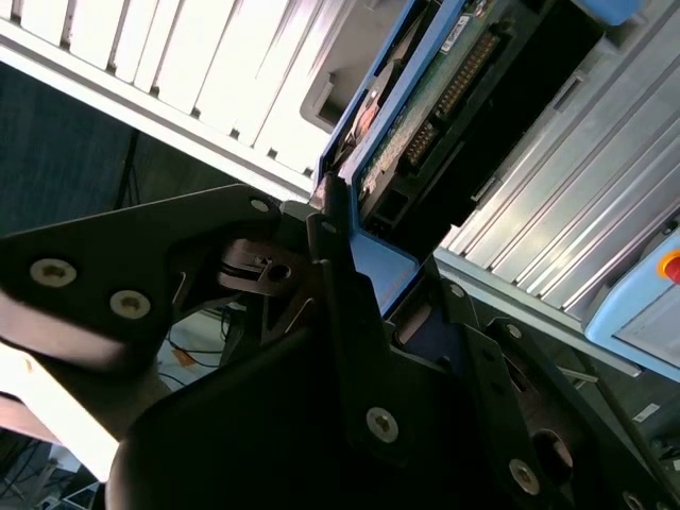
[request] closer one? the point at column 163, row 481 / the disk near column 425, row 100
[reply] point at column 163, row 481
[request] Looking at this photo, what's the depth of the point at column 177, row 397 (centimetres)? Number only.
[reply] 6.3
[request] How far does the point at column 321, row 217 lie from the point of view of this shot (centimetres)? Number only.
[reply] 12.2
[request] I'd like the distance from the camera to the point at column 596, row 172. Answer in centimetres. Number only.
[reply] 42.4
[request] the camera and the point at column 638, row 266 less than 80 centimeters apart?
[reply] Yes.
[request] I'd like the distance from the camera to the point at column 538, row 107. Answer in centimetres. Number only.
[reply] 11.6
[request] From where this photo was taken, how far away is the point at column 118, row 89 (centimetres)? Number only.
[reply] 38.2
[request] What is the true 3D distance from the disk near column 425, row 100 to the point at column 163, row 481 (centimetres)? Number only.
[reply] 11.9
